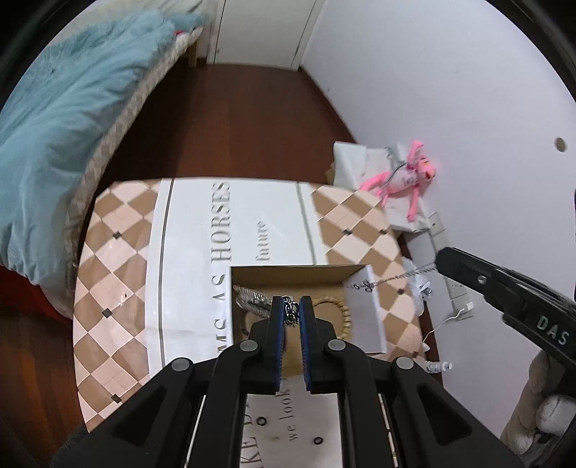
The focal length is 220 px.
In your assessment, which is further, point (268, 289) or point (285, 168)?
point (285, 168)

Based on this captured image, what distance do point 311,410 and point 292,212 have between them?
0.307m

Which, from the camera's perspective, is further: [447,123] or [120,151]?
[120,151]

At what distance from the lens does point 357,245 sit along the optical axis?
376 millimetres

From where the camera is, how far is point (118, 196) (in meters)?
0.289

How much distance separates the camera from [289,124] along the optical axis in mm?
1237

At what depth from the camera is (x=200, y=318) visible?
257mm

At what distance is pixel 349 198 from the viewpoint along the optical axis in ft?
1.393

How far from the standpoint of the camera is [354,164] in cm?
88.1

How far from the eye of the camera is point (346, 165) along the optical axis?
2.846 ft

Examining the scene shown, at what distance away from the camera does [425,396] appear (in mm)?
49

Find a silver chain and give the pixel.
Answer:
(252,299)

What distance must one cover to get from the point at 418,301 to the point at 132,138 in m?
1.563

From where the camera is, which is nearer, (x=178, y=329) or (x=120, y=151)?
(x=178, y=329)

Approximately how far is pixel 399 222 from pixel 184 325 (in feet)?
2.722

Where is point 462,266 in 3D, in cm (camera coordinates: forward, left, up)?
(10.9, -11.0, -1.4)

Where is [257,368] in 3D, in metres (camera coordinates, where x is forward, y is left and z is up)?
(0.071, 0.012, -0.045)

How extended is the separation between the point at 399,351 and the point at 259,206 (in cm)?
33.8
